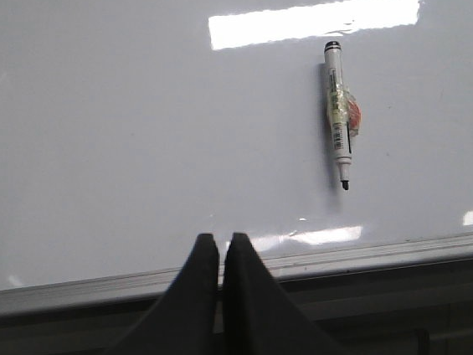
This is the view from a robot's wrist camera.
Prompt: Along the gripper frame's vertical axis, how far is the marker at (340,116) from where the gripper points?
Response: It's 2.9 centimeters down.

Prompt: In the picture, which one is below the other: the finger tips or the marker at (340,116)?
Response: The finger tips appear below the marker at (340,116) in the picture.

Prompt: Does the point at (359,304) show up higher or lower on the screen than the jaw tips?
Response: In the photo, the point at (359,304) appears lower than the jaw tips.

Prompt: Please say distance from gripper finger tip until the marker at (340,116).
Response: The marker at (340,116) is 26.3 centimeters away.

